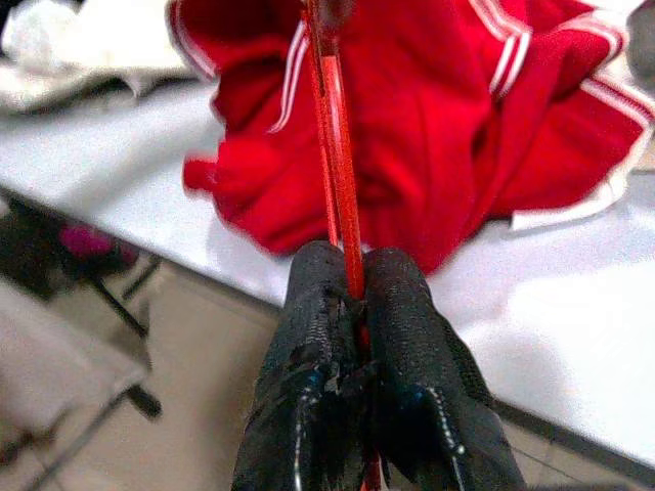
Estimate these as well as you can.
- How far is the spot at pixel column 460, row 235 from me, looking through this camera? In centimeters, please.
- 17.5 cm.
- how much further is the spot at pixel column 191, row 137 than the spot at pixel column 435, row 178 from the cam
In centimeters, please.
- 19.4 cm.
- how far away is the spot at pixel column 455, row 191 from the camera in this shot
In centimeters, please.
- 16.9 cm.
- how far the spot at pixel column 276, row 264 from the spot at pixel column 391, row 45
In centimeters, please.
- 12.1 cm.
